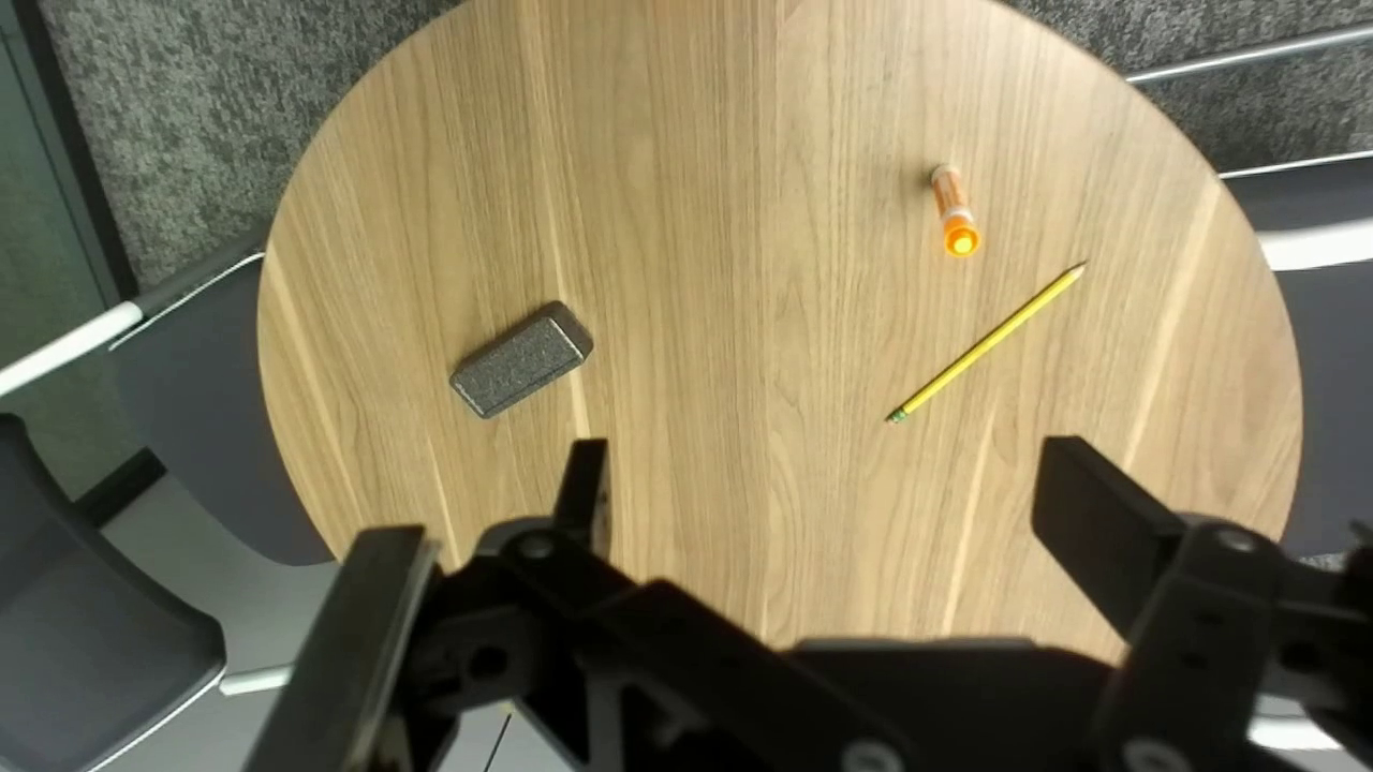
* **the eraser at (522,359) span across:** 5.7 centimetres
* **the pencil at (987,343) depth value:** 58.8 centimetres
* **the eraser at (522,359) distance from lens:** 65.6 centimetres
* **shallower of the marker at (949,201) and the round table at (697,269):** the marker
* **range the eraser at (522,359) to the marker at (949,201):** 35.5 centimetres
